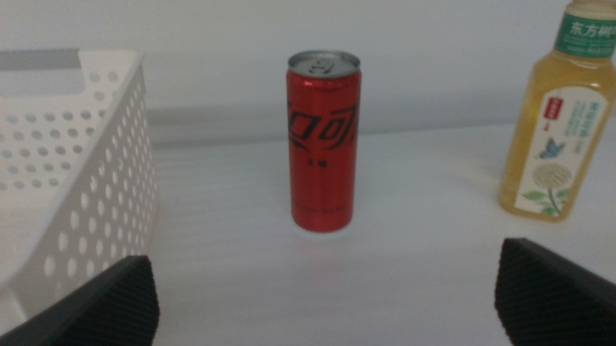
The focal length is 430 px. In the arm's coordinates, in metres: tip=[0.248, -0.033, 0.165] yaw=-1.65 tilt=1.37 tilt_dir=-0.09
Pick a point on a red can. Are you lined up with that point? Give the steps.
Red can: pixel (324, 141)
Where the gripper would land if it went straight down: below the picture
Error right in the picture ≈ 0.012 m
Error up in the picture ≈ 0.200 m
Picture right, in the arm's axes = (cos(yaw), sin(yaw)) = (cos(-1.65), sin(-1.65)) = (-0.079, -0.997)
Picture up, in the arm's axes = (-sin(yaw), cos(yaw)) = (0.997, -0.079)
Move = error right × picture right + error up × picture up = 0.012 × (-0.079, -0.997) + 0.200 × (0.997, -0.079) = (0.198, -0.028) m
Goal = tip + move = (0.248, -0.033) + (0.198, -0.028) = (0.446, -0.061) m
Length of the move = √(0.198² + (-0.028)²) = 0.200 m
Lined up (within 0.02 m)? 0.200 ≥ 0.02, so no
